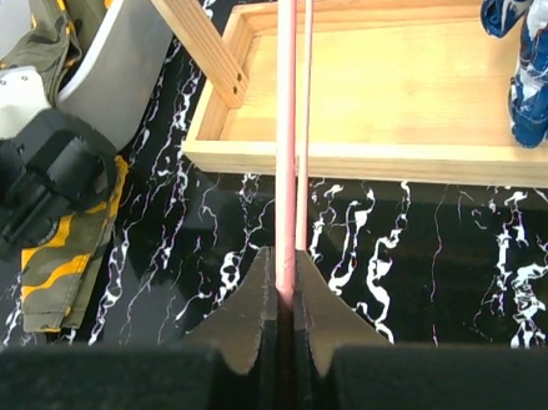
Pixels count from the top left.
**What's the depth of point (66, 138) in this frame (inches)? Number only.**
15.9

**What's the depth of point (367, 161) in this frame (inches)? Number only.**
20.1

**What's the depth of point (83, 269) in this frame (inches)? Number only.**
24.3

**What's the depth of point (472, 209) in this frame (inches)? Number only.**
19.3

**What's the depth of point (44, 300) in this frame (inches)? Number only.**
23.7

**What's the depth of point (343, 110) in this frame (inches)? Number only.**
23.3

